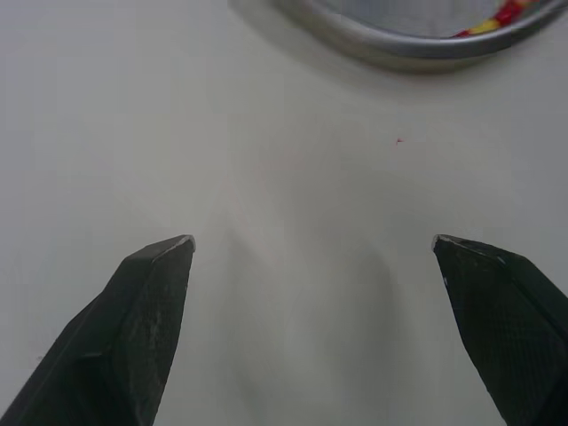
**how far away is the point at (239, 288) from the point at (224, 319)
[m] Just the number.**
0.012

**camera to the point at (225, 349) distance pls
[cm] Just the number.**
12.4

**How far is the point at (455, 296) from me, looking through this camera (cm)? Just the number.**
9.0

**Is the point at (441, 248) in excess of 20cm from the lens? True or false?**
false

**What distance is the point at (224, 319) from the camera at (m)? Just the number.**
0.127

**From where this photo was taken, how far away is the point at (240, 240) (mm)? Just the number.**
134

